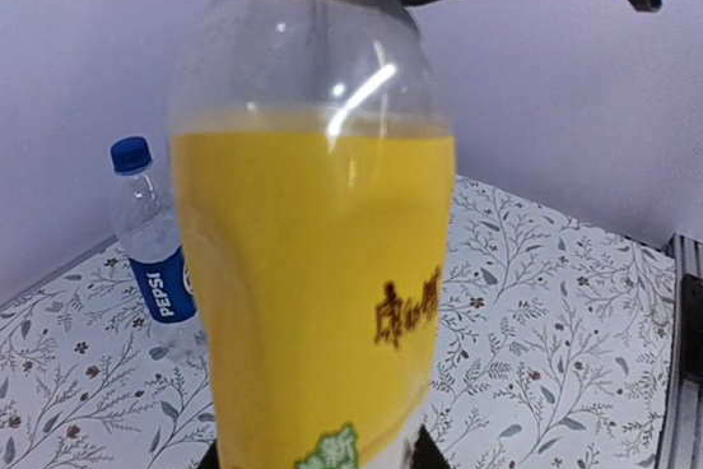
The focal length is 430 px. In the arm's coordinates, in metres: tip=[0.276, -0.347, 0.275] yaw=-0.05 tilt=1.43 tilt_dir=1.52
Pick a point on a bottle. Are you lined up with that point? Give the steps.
Bottle: at (143, 214)
Where the gripper would land, going straight down: (323, 422)
Offset right in the image ≈ -0.140 m
Offset up in the image ≈ 0.211 m
Image right, in the arm's axes = (cos(yaw), sin(yaw)) = (cos(-0.05), sin(-0.05)) = (0.999, -0.050)
Image up, in the arm's axes = (-sin(yaw), cos(yaw)) = (0.050, 0.999)
Move = offset right × image right + offset up × image up = -0.140 × (0.999, -0.050) + 0.211 × (0.050, 0.999) = (-0.129, 0.218) m
New position = tip + move = (0.276, -0.347) + (-0.129, 0.218) = (0.147, -0.129) m
Distance to move = √((-0.129)² + 0.218²) = 0.253 m
Lined up (within 0.02 m)? 0.253 ≥ 0.02, so no
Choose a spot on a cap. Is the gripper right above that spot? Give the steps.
Cap: at (129, 153)
Where the gripper would land, going straight down: (323, 422)
Offset right in the image ≈ -0.144 m
Offset up in the image ≈ 0.220 m
Image right, in the arm's axes = (cos(yaw), sin(yaw)) = (cos(-0.05), sin(-0.05)) = (0.999, -0.050)
Image up, in the arm's axes = (-sin(yaw), cos(yaw)) = (0.050, 0.999)
Move = offset right × image right + offset up × image up = -0.144 × (0.999, -0.050) + 0.220 × (0.050, 0.999) = (-0.133, 0.227) m
New position = tip + move = (0.276, -0.347) + (-0.133, 0.227) = (0.143, -0.120) m
Distance to move = √((-0.133)² + 0.227²) = 0.263 m
Lined up (within 0.02 m)? 0.263 ≥ 0.02, so no
